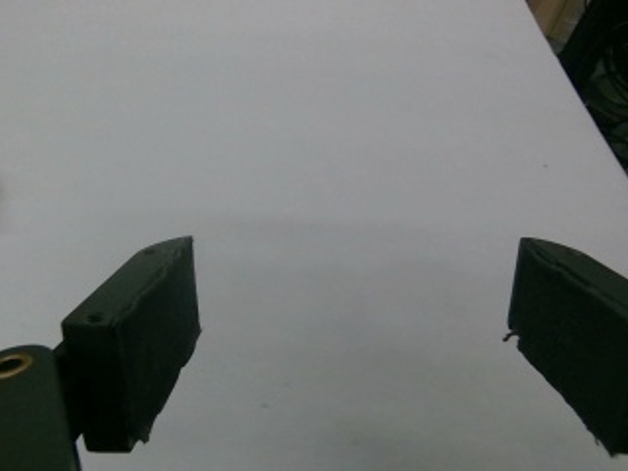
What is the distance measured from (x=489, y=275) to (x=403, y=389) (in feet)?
0.20

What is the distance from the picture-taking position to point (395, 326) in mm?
158

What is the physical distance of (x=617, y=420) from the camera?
6.7 centimetres

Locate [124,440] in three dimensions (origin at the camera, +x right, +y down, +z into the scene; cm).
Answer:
(-3.0, 3.3, 6.8)

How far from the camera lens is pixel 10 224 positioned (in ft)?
0.58

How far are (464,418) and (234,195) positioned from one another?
0.417 ft

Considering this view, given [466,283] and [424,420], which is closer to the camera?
[424,420]

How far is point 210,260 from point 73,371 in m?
0.11

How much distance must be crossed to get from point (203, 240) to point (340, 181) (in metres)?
0.07

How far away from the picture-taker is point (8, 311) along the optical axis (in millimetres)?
155

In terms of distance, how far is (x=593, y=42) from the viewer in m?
1.35

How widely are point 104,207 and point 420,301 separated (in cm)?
13.8

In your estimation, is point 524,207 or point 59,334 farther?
point 524,207

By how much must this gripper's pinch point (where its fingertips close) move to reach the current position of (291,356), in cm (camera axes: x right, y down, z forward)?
(-1.8, 3.6, 3.8)

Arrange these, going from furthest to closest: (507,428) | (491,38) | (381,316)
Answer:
(491,38)
(381,316)
(507,428)

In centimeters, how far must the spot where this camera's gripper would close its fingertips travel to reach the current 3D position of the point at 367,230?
7.3

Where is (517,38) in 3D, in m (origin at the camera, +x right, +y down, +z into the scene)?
(0.136, -0.132, 0.281)

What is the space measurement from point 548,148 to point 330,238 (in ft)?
0.43

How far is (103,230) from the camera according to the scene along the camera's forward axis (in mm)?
177

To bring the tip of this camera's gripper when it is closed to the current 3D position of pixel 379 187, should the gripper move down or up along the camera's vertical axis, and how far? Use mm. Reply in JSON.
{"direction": "up", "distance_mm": 29}

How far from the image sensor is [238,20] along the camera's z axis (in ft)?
0.92

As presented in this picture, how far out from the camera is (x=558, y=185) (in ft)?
0.67

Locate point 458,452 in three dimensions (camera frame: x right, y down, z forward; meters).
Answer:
(0.046, 0.069, 0.134)

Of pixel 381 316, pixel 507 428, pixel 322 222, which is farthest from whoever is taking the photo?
pixel 322 222

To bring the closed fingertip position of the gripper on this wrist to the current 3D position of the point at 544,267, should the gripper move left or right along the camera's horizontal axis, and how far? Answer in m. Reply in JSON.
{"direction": "right", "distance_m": 0.035}

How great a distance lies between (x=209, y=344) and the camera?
0.15m
